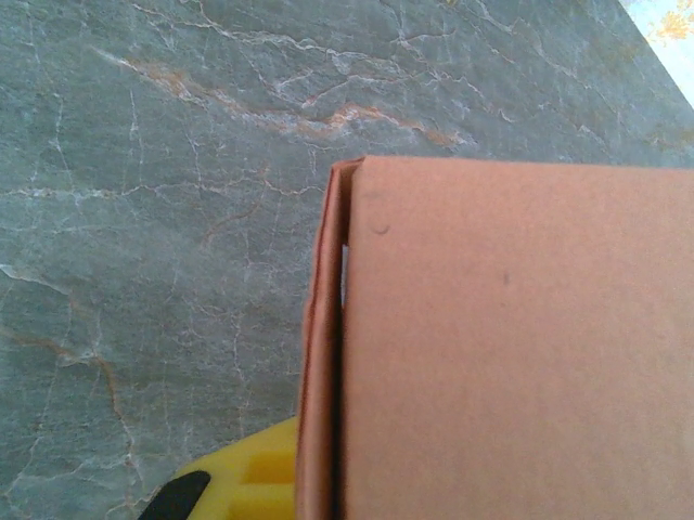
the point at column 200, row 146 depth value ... 0.163 m
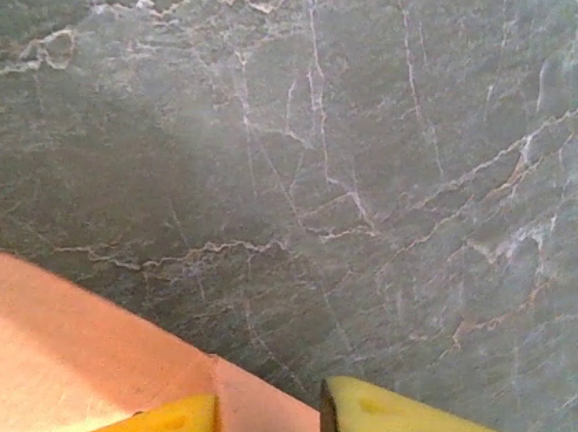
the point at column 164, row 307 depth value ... 0.115 m
